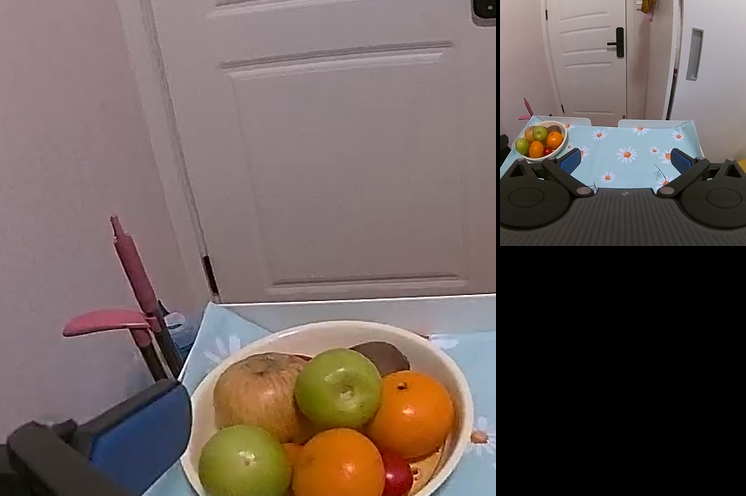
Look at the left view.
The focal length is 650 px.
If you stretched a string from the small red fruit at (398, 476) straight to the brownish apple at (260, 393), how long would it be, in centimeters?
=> About 10.2 centimeters.
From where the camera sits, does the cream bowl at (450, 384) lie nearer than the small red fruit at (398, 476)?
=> No.
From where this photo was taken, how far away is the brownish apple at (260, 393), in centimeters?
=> About 41.5 centimeters.
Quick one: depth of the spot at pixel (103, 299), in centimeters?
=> About 128.8 centimeters.
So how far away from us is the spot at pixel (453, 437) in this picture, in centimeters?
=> About 39.6 centimeters.
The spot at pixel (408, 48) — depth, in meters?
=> About 1.253 meters.
